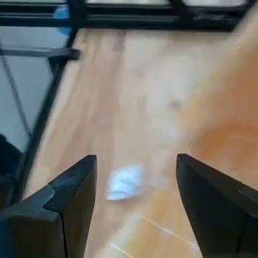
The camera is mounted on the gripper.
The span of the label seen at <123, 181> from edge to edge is 40mm.
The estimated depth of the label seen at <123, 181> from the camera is 274mm.
